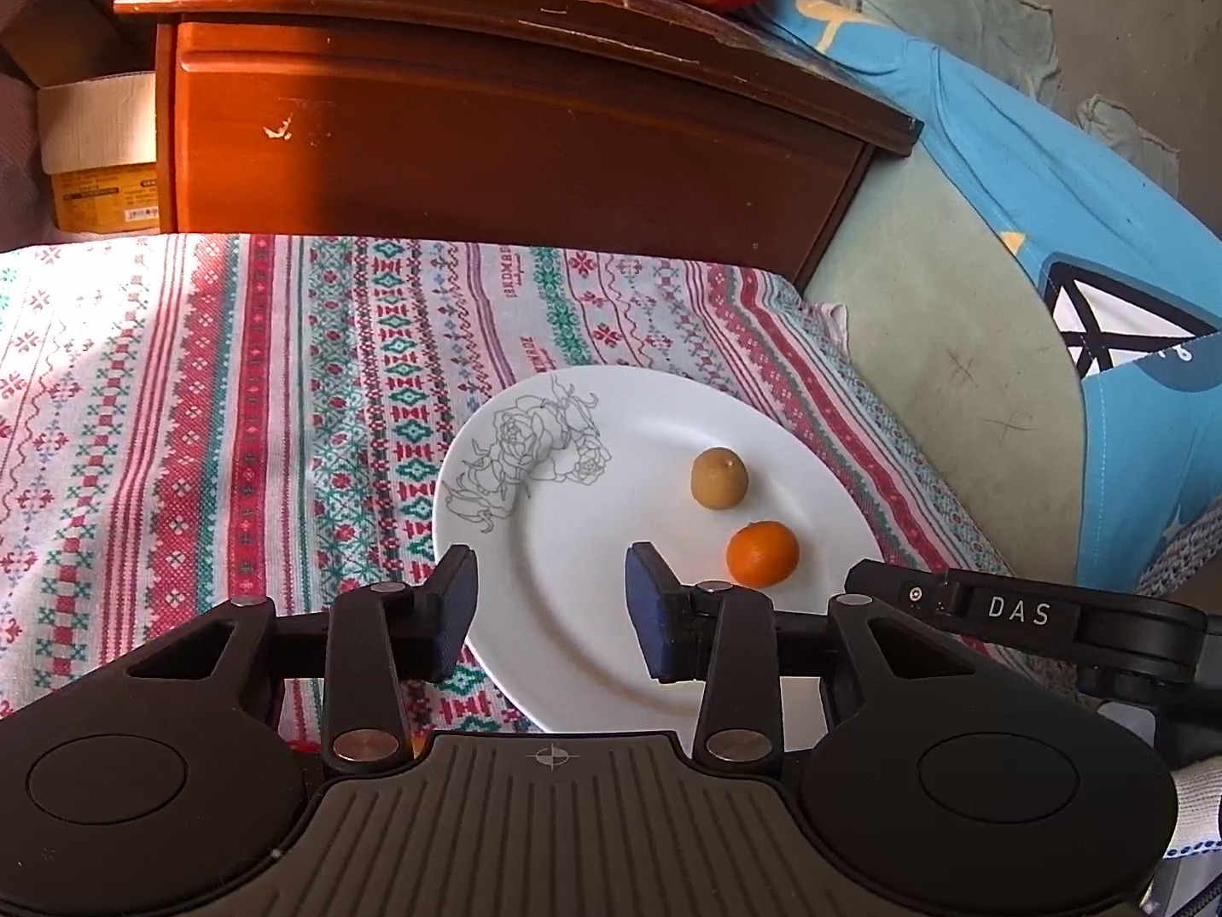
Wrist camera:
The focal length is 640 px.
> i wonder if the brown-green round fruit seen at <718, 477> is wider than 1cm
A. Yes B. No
A
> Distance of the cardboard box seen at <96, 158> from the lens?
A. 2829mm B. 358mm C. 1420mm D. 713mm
B
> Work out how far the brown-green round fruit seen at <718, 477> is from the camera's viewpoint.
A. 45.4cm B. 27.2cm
B
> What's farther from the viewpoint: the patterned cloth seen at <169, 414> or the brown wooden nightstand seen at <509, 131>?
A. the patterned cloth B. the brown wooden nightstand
B
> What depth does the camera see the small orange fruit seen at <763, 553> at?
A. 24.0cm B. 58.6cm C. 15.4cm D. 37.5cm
A
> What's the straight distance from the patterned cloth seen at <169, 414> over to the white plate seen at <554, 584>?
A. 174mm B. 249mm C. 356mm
A
